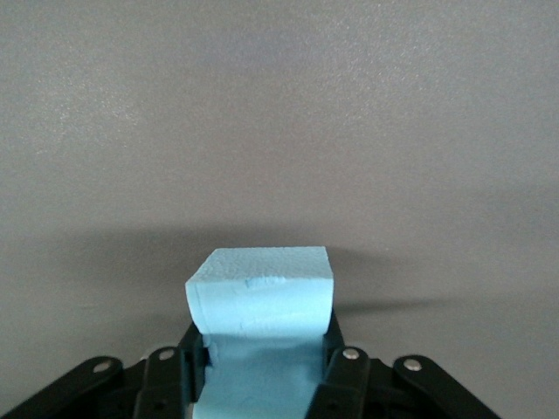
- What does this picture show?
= A black gripper holds a pale blue block in front of a plain grey surface.
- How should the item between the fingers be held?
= Gently, without squeezing too hard
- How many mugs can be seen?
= There are no mugs in view.
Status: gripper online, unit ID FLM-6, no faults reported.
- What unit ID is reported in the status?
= FLM-6
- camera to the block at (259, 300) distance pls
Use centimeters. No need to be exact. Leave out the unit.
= 13
